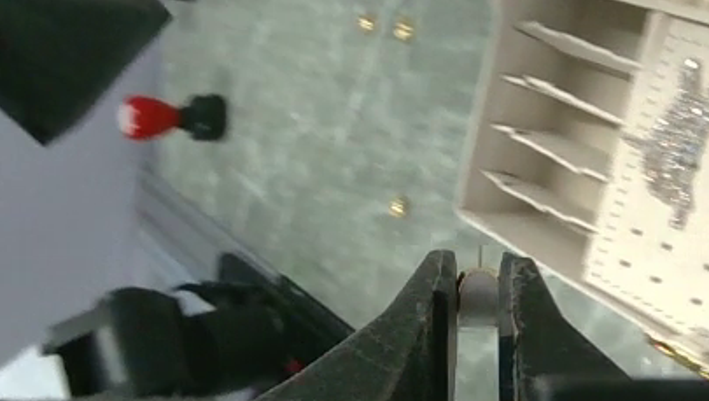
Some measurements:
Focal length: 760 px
From the lens, the point at (x=265, y=370) is about 0.571 metres away.
The distance from the camera to the point at (x=669, y=312) is 0.235 metres.
In the depth comparison of the point at (x=639, y=156) and the point at (x=125, y=149), the closer one is the point at (x=639, y=156).
In this image, the depth of the point at (x=44, y=158) is roughly 0.778 metres.
